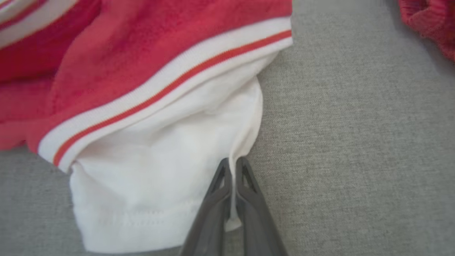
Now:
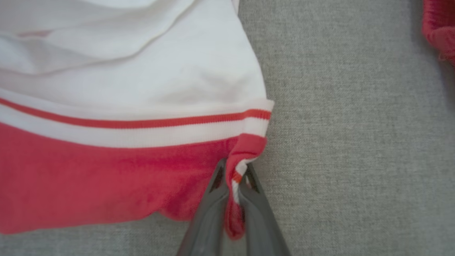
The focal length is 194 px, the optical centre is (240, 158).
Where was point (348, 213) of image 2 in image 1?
[373, 156]
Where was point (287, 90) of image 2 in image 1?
[303, 68]
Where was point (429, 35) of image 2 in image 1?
[408, 21]
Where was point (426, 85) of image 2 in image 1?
[416, 57]
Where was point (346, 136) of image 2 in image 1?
[358, 97]
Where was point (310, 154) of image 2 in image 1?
[330, 111]
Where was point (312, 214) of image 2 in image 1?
[341, 158]
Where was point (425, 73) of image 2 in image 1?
[412, 50]
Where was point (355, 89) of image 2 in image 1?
[358, 64]
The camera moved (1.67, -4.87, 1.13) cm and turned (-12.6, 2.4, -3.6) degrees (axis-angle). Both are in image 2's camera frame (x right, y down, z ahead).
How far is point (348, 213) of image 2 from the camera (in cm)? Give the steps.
Same point in image 1: (373, 156)
Lens distortion: small
Without the rotation = (373, 156) rotated by (12.6, -2.4, 3.6) degrees = (365, 121)
Shift in y = 121 − 213 = -92 px
Pixels from centre = 121 − 158 = -37 px
Depth = (focal length × move down − pixels from centre × move ahead) / shift = (194 × (-4.87) − (-37) × 1.13) / (-92) = (-944.78 − (-41.81)) / (-92) = -902.97 / (-92) = 9.8 cm
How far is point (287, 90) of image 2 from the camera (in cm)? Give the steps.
Same point in image 1: (303, 68)
Lens distortion: small
Without the rotation = (303, 68) rotated by (12.6, -2.4, 3.6) degrees = (310, 16)
Shift in y = 16 − 90 = -74 px
Pixels from centre = 16 − 158 = -142 px
Depth = (focal length × move down − pixels from centre × move ahead) / shift = (194 × (-4.87) − (-142) × 1.13) / (-74) = (-944.78 − (-160.46)) / (-74) = -784.32 / (-74) = 10.6 cm
